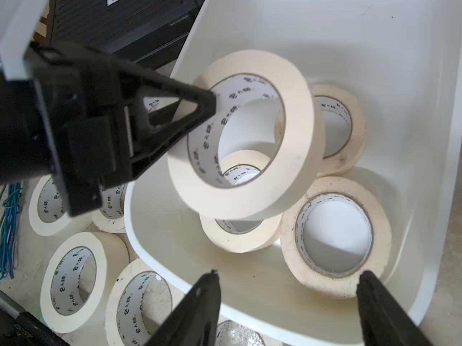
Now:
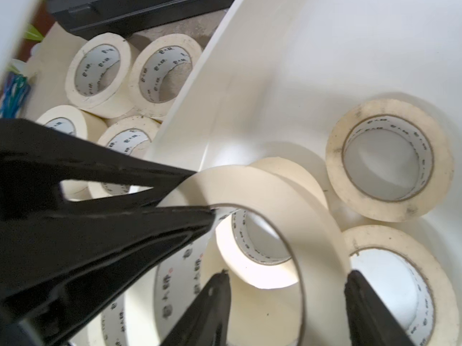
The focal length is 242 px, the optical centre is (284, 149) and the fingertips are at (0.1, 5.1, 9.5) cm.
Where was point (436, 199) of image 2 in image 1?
[358, 146]
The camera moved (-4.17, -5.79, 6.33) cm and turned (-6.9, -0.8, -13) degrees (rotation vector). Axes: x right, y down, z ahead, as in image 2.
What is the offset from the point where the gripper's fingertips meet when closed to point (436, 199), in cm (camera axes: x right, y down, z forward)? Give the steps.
In image 1: (358, 146)
Lens distortion: small
Corrected for the turn = (358, 146) rotated by (6.9, 0.8, 13) degrees = (364, 134)
Parallax in x = 364 - 436 = -72 px
Pixels from centre = 364 - 284 = 80 px
Depth = (focal length * move right - pixels from centre * move ahead) / parallax = (242 * (-4.17) - 80 * 6.33) / (-72) = (-1009.14 - 506.4) / (-72) = -1515.54 / (-72) = 21.0 cm
Right of the camera ≈ 13.1 cm
Down from the camera ≈ 4.1 cm
Offset = (right, down, depth) - fingertips = (13.1, 4.1, 21.0) - (0.1, 5.1, 9.5) = (13.0, -1.0, 11.5) cm
Would closing now pinch that exact spot? no
